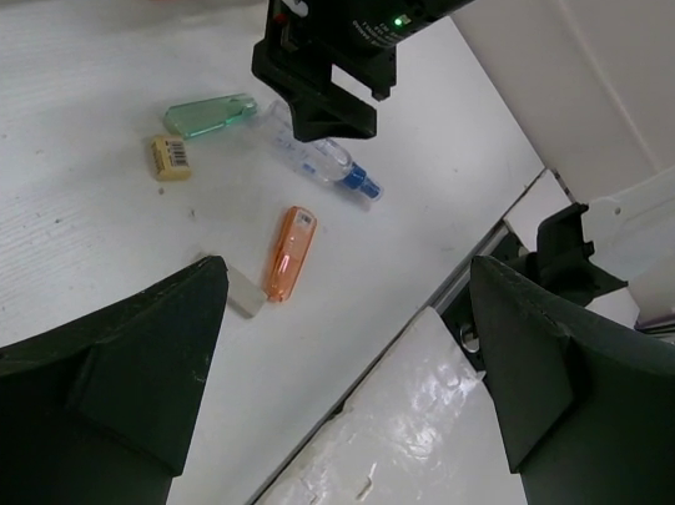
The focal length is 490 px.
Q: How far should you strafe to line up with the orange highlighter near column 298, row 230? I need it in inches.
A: 1.9in to the left
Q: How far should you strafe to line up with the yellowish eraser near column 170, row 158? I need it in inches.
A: 5.3in to the left
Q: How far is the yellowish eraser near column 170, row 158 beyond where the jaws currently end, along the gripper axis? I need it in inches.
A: 6.8in
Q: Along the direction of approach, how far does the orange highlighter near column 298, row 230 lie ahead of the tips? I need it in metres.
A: 0.162m
